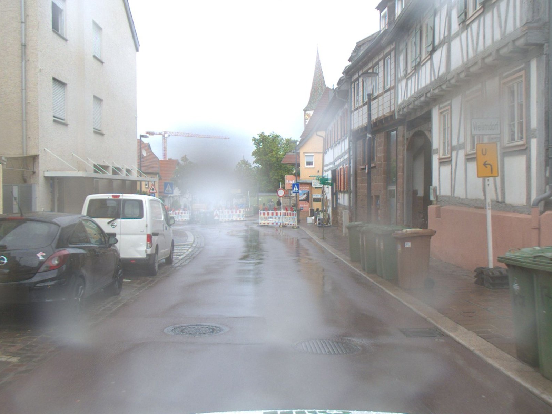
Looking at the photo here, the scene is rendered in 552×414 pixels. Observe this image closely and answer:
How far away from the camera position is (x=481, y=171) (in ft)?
34.6

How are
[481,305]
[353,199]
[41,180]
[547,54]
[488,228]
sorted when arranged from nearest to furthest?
[481,305] < [547,54] < [488,228] < [41,180] < [353,199]

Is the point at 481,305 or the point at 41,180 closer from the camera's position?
the point at 481,305

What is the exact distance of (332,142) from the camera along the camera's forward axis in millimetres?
36620

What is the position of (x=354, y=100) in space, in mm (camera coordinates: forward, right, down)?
(26238, 3703, -4779)

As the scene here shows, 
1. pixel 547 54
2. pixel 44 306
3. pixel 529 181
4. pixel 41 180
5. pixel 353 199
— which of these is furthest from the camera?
pixel 353 199

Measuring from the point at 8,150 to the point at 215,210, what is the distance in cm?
2771

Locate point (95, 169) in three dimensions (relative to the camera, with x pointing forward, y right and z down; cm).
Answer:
(2028, -656, -129)

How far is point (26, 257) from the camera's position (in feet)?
23.6

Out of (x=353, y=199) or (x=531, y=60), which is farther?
(x=353, y=199)

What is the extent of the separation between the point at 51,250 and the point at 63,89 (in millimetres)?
13594

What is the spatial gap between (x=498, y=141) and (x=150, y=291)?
7.16 m

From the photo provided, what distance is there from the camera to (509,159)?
10872 millimetres

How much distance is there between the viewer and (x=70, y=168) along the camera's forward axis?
19.9 metres

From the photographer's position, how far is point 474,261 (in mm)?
12691

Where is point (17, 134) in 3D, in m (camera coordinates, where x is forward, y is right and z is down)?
(17.18, -7.97, -2.14)

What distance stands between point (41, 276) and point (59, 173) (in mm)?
11181

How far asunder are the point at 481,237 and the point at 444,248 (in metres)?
2.74

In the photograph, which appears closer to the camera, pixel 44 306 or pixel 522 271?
pixel 522 271

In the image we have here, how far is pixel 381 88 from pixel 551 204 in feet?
42.8

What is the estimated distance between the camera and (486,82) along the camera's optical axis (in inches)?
477

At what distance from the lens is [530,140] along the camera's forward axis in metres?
10.1

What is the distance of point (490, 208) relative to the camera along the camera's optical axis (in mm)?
12176
